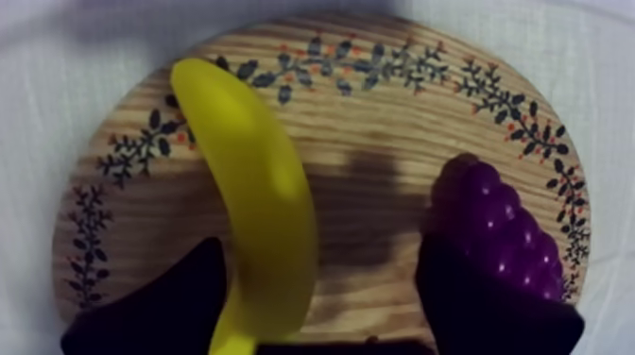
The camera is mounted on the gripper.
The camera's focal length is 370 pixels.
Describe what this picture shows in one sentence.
Two dark gripper fingers are spread over a wooden board with a leafy painted border, which holds a yellow banana and a purple bunch of grapes.
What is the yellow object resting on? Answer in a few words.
an oval wooden board
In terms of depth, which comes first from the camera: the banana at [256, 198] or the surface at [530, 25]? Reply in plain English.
Looking at the banana at [256, 198] and the surface at [530, 25], the camera sits closer to the banana at [256, 198].
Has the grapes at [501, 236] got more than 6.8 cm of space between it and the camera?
yes
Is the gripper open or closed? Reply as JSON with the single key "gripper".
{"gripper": "open"}
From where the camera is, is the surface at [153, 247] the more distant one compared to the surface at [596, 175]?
no
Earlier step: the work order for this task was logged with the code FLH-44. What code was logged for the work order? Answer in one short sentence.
The work order code was FLH-44.
